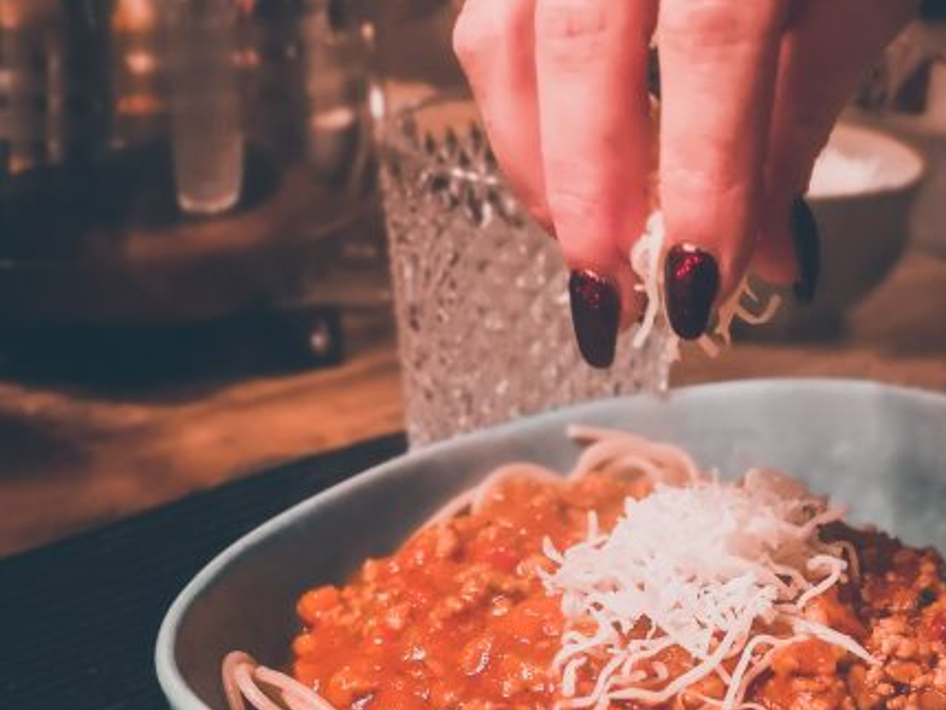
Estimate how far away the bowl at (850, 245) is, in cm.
72.5
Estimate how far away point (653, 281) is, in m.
0.47
